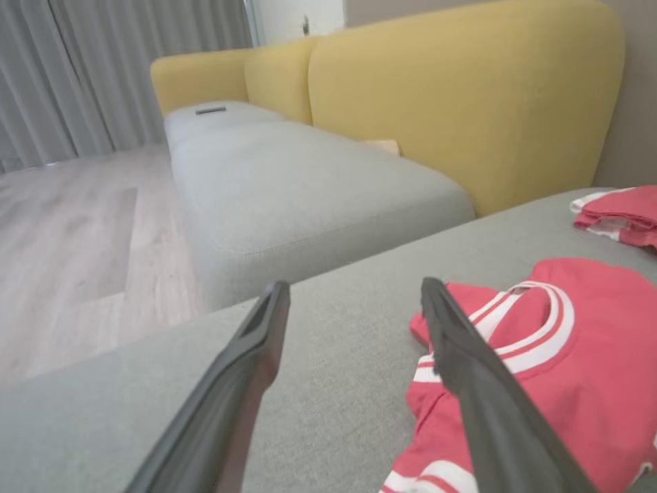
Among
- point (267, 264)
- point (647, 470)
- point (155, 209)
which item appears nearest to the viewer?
point (647, 470)

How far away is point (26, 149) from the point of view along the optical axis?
9.642ft

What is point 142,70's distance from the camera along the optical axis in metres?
3.054

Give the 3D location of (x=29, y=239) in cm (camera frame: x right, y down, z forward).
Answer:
(-136.2, -2.9, 156.5)

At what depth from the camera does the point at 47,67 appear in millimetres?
2787

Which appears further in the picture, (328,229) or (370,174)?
(370,174)

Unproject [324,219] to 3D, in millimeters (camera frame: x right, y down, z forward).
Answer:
(-7, -48, 602)

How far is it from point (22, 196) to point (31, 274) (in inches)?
52.59

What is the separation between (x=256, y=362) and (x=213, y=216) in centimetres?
63.2

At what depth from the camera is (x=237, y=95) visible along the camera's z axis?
256.5cm

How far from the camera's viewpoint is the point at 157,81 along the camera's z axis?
2.419 m

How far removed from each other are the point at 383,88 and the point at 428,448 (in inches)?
39.81

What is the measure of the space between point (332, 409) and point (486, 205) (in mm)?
650

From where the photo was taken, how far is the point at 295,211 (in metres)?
0.621

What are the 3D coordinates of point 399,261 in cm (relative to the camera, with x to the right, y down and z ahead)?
(8.7, 1.8, 40.3)

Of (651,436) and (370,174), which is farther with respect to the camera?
(370,174)

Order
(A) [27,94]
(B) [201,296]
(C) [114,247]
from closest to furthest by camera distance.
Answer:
(B) [201,296] < (C) [114,247] < (A) [27,94]

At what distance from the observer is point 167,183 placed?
6.960ft

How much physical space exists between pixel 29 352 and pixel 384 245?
0.979m

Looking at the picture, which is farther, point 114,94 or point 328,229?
point 114,94

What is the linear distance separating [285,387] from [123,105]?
3642mm

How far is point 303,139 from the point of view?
1.062 metres

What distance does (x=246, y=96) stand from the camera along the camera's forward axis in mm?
2582
